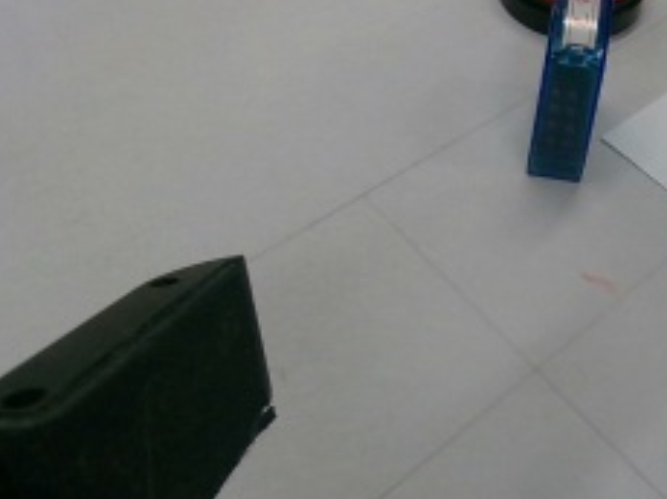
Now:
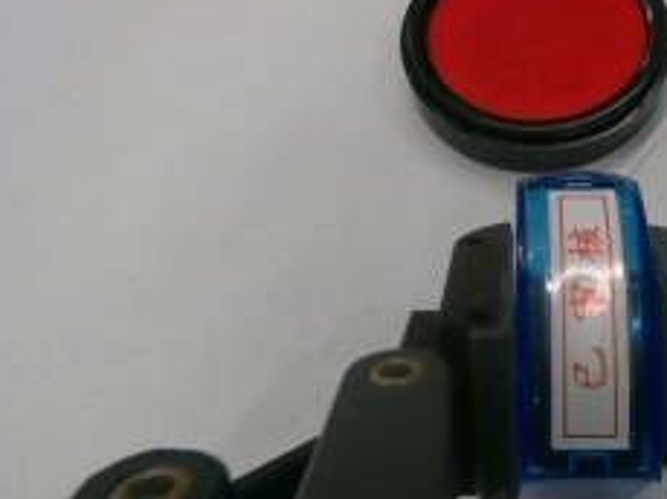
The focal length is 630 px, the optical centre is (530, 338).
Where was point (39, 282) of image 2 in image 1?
[274, 29]
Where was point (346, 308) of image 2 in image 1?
[447, 72]
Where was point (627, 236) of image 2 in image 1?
[607, 23]
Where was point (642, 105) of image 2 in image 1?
[627, 13]
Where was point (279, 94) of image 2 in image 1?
out of view
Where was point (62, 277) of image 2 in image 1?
[288, 29]
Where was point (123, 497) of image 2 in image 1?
on the gripper
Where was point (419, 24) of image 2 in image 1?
out of view
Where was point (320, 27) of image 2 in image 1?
out of view
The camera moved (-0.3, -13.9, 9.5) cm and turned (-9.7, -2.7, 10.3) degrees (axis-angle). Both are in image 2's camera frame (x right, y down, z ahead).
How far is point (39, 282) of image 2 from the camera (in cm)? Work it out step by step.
Same point in image 1: (274, 29)
Lens distortion: small
Corrected for the turn = (274, 29) rotated by (9.7, 2.7, -10.3) degrees = (220, -53)
Disparity in y = -53 - 282 = -335 px
Pixels from centre = -53 - 338 = -391 px
Depth = (focal length * move down - pixels from centre * move ahead) / disparity = (630 * (-13.9) - (-391) * 9.5) / (-335) = (-8757 - (-3714.5)) / (-335) = -5042.5 / (-335) = 15.1 cm
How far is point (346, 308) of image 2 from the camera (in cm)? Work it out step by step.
Same point in image 1: (447, 72)
Lens distortion: small
Corrected for the turn = (447, 72) rotated by (9.7, 2.7, -10.3) degrees = (411, -43)
Disparity in y = -43 - 308 = -351 px
Pixels from centre = -43 - 338 = -381 px
Depth = (focal length * move down - pixels from centre * move ahead) / disparity = (630 * (-13.9) - (-381) * 9.5) / (-351) = (-8757 - (-3619.5)) / (-351) = -5137.5 / (-351) = 14.6 cm
